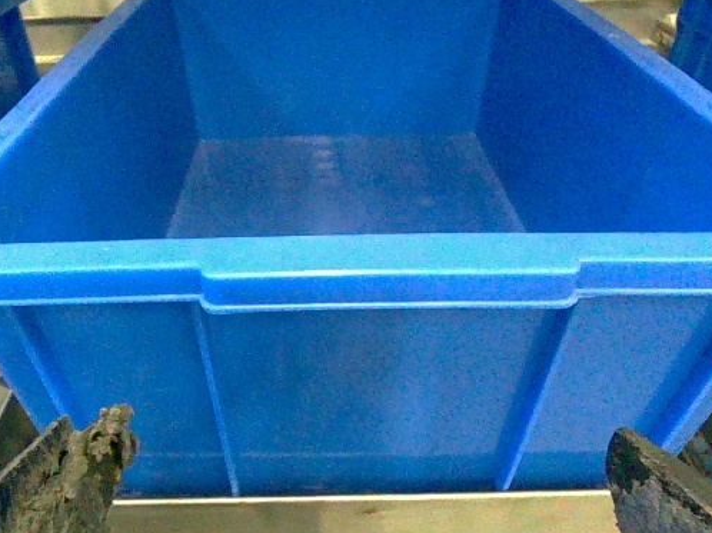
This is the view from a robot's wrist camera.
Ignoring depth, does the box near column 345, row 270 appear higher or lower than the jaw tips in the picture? higher
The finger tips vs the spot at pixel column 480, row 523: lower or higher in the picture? higher
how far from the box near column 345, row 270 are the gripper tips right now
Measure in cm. 8
